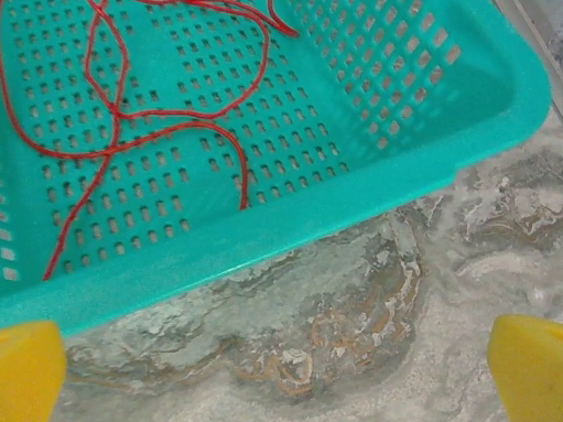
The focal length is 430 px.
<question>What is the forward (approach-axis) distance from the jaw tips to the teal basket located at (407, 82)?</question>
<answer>Looks like 6.2 inches.</answer>
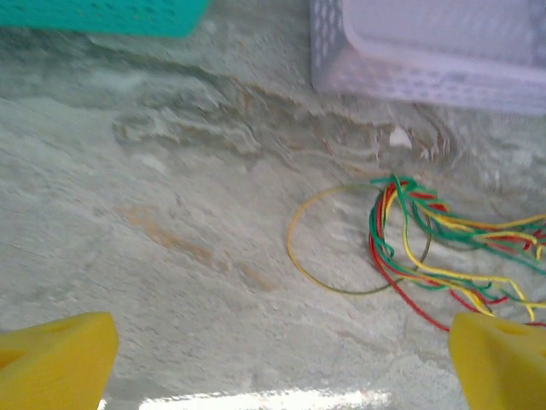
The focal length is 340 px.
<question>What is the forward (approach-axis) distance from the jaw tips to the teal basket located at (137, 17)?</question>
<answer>Looks like 6.6 inches.</answer>
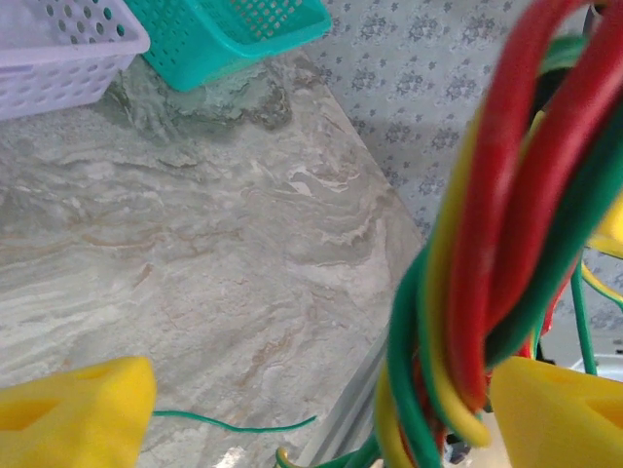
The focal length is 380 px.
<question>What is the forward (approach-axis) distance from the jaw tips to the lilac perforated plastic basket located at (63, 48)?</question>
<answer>Looks like 7.3 inches.</answer>
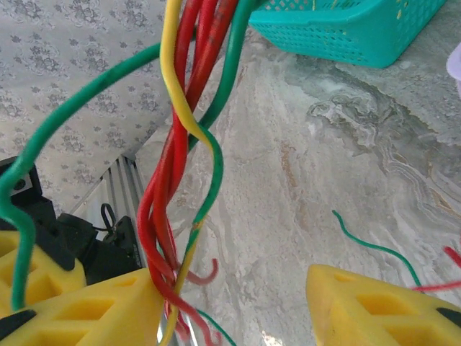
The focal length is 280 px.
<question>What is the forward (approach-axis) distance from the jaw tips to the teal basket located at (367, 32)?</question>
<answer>Looks like 8.3 inches.</answer>
